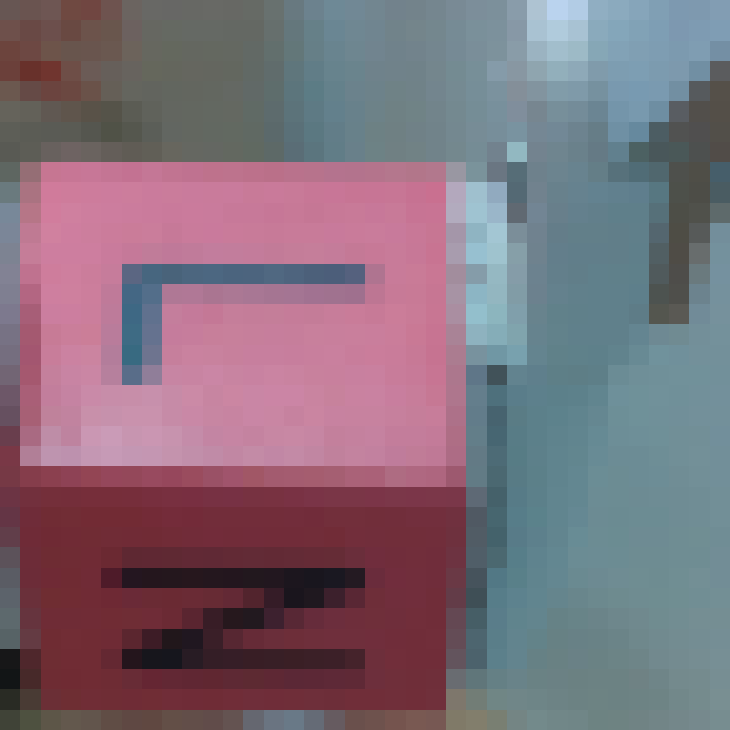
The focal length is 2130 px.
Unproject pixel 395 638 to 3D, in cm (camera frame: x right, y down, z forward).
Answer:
(0.3, 2.5, 19.1)

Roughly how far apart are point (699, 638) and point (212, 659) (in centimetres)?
28.9

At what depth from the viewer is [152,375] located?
0.590 ft

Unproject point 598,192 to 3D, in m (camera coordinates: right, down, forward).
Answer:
(0.017, -0.012, 0.157)

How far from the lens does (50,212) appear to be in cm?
19.1

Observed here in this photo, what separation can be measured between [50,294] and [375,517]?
35 millimetres

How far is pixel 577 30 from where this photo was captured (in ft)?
0.512

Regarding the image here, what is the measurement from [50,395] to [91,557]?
15 millimetres

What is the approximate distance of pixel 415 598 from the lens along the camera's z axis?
0.186m

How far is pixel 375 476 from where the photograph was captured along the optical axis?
0.573 ft

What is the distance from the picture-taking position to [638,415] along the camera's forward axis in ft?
1.485

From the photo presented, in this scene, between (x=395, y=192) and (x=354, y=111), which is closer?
(x=395, y=192)

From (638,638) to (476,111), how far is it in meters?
0.127

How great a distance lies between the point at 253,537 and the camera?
0.179 meters

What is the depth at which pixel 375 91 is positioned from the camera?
18.09 inches

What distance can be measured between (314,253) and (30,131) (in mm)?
208

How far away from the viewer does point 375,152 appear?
46.4cm

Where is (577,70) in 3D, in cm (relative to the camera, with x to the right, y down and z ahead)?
(1.5, -2.1, 15.5)
